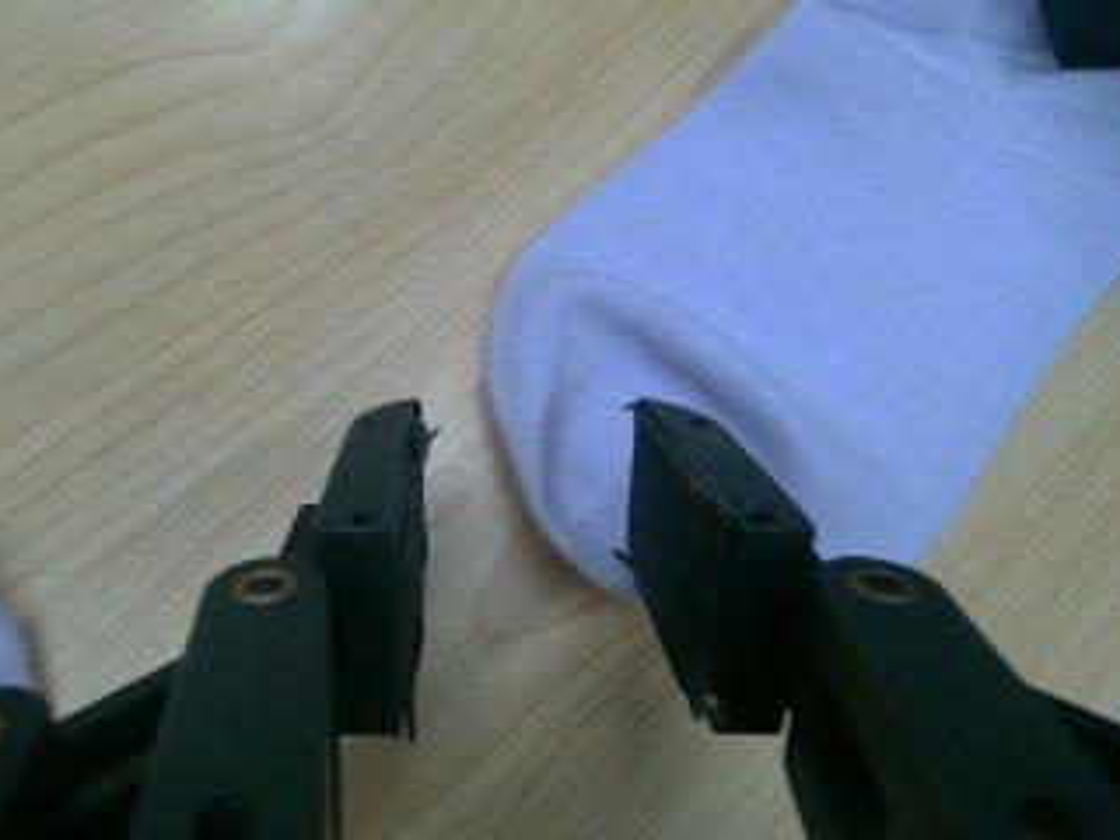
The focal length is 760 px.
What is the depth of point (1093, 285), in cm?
14.3
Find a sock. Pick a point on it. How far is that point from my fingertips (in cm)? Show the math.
Where the fingertips would meet: at (516, 470), depth ~ 11.4 cm
Sock: at (824, 274), depth ~ 14.0 cm
Ahead = object depth - fingertip depth = 14.0 - 11.4 = 2.6 cm
Right of the fingertips ~ 5.9 cm
Down from the fingertips ~ -3.4 cm
Straight-line distance = sqrt(ahead**2 + right**2 + down**2) = sqrt(2.6**2 + 5.9**2 + (-3.4)**2) = 7.3 cm
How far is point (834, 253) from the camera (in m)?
0.14
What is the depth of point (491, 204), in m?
0.14
